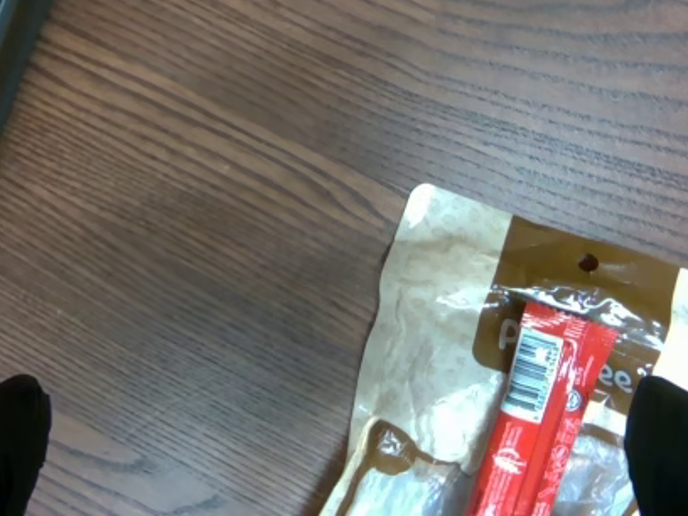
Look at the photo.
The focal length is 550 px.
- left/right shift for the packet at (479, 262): 7 centimeters to the right.
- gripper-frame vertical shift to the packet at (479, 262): 5 centimeters down.
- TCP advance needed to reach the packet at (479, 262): 13 centimeters.
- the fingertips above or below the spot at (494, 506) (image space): Above.
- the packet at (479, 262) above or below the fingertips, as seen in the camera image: Above.
